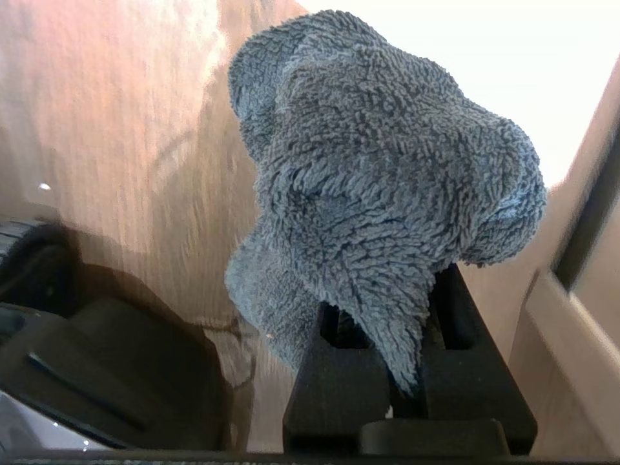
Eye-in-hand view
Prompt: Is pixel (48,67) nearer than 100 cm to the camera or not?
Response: yes

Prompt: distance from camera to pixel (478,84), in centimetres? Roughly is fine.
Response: 42 cm

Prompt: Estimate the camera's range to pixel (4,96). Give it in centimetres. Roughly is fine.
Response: 46 cm

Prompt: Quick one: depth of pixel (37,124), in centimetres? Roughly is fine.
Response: 47 cm

